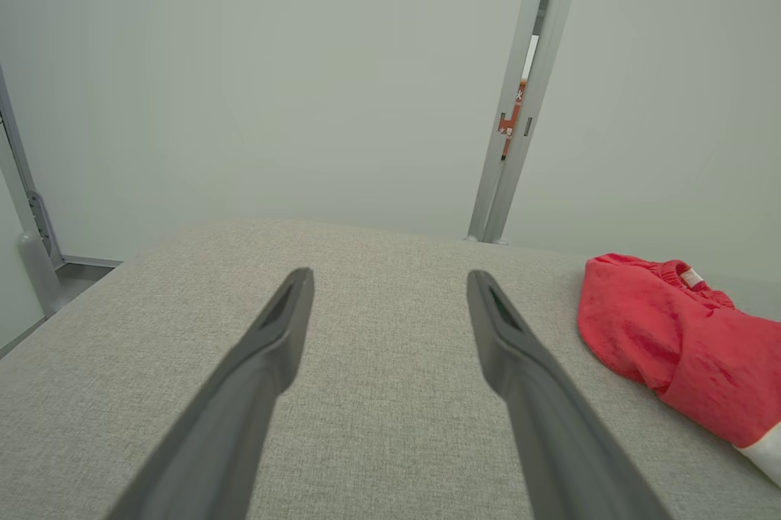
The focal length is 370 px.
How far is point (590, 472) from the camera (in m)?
0.055
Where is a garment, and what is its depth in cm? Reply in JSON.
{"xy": [742, 371], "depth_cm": 22.6}
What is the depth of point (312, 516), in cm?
18.8
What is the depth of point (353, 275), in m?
0.374
